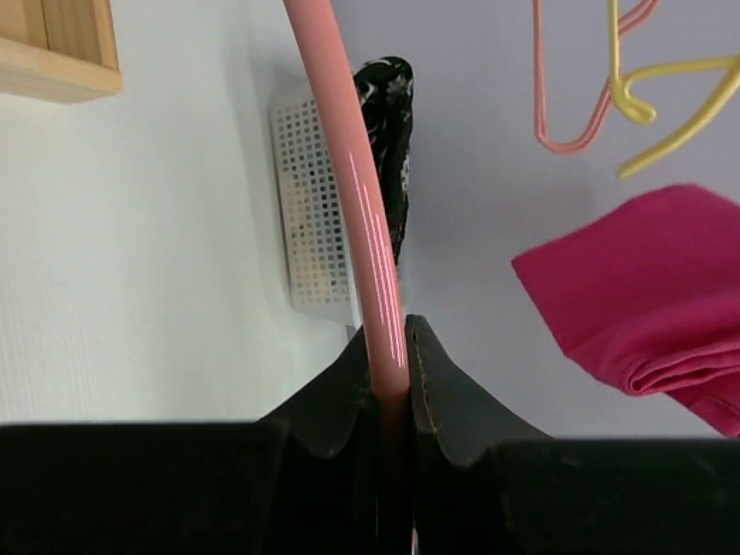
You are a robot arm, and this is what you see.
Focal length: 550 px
Where along the depth axis is pixel (675, 173), counting from the camera? Answer in m.
0.757 meters

Taking depth into account, what's the distance between pixel (120, 248) and pixel (675, 173)? Answer in m.
0.714 meters

Which has the lower depth value, pixel (174, 339) or pixel (334, 283)?
pixel (174, 339)

What's the depth of pixel (120, 248) in this frame? Answer in m.
0.458 meters

Please verify whether the lens is less than 1.4 meters from pixel (292, 43).
yes

How much distance separates the camera from pixel (173, 84)? Answer in m.
0.536 meters

